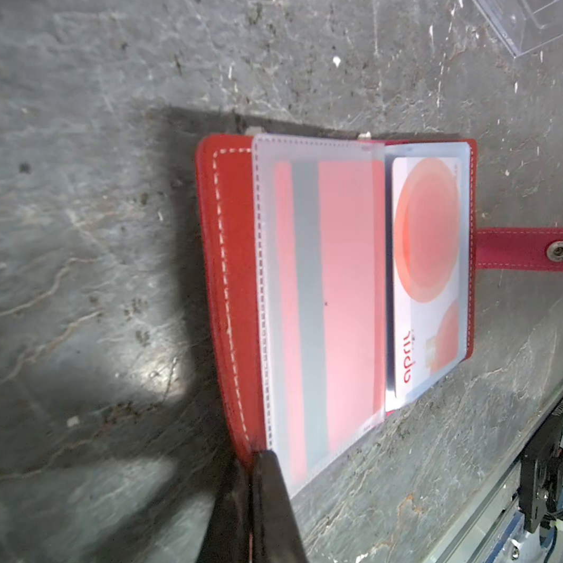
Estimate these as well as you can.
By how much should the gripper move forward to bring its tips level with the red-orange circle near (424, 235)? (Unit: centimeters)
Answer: 6.6 centimeters.
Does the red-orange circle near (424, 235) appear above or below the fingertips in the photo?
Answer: Above.
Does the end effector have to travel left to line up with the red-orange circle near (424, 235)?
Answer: No.
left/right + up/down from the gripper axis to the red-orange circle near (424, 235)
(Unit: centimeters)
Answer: Right: 6.7 centimeters; up: 4.0 centimeters.
